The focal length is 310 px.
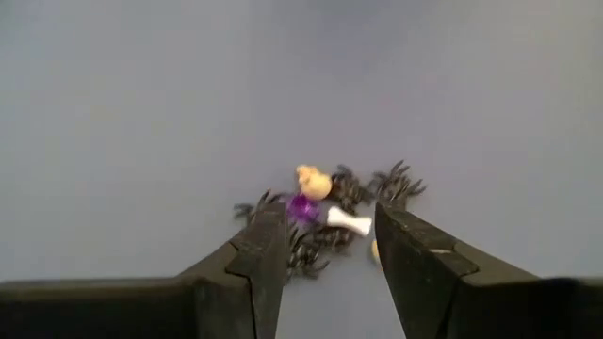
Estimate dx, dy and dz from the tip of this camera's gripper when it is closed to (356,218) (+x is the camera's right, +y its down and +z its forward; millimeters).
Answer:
(20, 9, 60)

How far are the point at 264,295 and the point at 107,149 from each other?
0.158 meters

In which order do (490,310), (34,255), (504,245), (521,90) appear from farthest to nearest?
1. (521,90)
2. (504,245)
3. (34,255)
4. (490,310)

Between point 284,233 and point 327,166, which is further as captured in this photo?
point 327,166

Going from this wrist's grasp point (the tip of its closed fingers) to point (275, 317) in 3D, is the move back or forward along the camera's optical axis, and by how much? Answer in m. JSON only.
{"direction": "back", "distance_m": 0.023}

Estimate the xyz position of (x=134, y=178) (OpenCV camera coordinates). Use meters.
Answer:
(-0.095, 0.005, 0.173)

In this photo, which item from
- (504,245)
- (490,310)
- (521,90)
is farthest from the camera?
(521,90)

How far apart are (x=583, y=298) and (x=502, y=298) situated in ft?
0.044

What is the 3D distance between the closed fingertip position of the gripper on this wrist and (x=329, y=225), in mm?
59

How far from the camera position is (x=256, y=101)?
204 millimetres

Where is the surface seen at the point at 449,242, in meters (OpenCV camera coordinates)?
(0.036, 0.018, 0.073)

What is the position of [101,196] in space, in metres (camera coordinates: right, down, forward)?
(-0.110, 0.015, 0.167)

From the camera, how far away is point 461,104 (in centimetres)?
21.6

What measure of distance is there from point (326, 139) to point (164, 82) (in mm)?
116

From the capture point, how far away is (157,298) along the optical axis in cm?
3.4

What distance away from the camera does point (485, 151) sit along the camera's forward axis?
0.200m

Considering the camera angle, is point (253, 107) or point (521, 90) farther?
point (521, 90)

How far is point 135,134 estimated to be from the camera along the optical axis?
186 mm

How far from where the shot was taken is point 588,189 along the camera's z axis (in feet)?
0.633

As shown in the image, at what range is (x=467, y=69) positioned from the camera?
0.232 metres

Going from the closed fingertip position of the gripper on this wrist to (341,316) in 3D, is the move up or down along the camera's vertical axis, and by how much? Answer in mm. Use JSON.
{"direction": "down", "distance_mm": 54}

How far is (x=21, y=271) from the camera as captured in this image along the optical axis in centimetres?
14.8

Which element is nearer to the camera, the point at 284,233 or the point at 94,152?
the point at 284,233

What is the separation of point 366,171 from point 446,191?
0.049 m

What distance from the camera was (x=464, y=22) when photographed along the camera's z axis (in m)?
0.258

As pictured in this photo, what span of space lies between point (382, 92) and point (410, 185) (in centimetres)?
7.1
